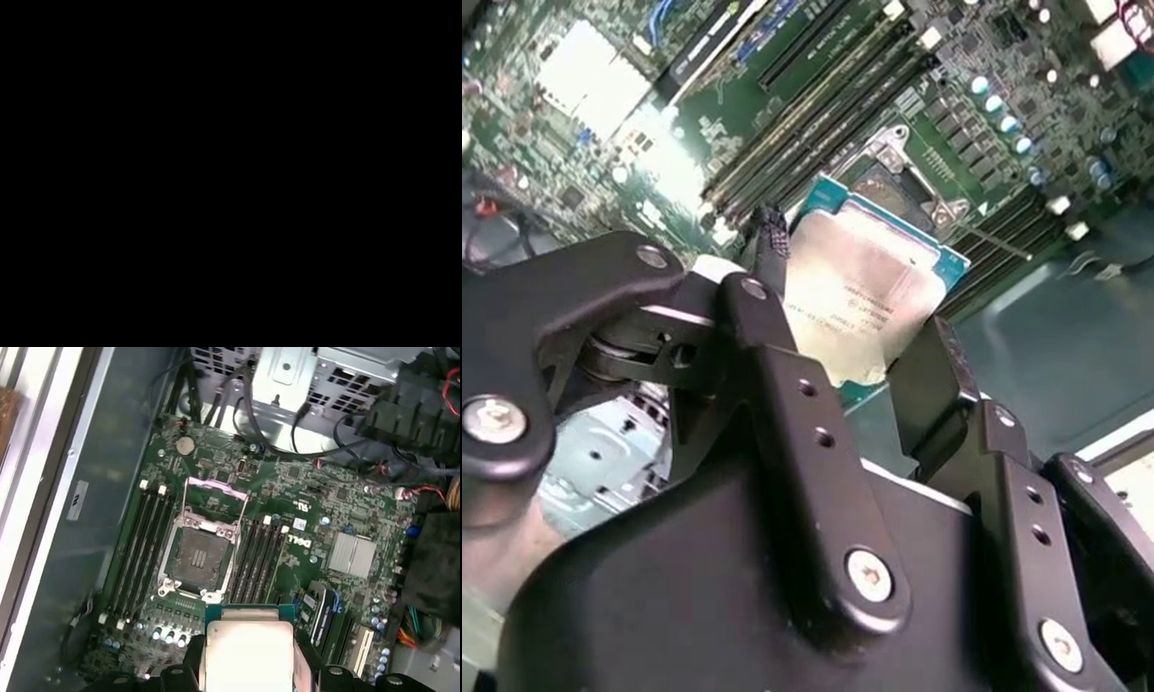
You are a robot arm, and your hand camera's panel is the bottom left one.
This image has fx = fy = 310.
checking depth order, point x=382, y=478 or point x=162, y=689 nearer the camera?
=> point x=162, y=689
How far off is point x=22, y=421 from whoever took this picture? (Unit: cm)
=> 37.1 cm
Estimate the distance from the camera to the open socket at x=200, y=556. (Unit: cm)
=> 34.4 cm
What's the distance to point x=323, y=558 from the camera position? (Unit: cm)
=> 34.7 cm
Which of the two, point x=316, y=509 or point x=384, y=396, is further from the camera?
=> point x=316, y=509
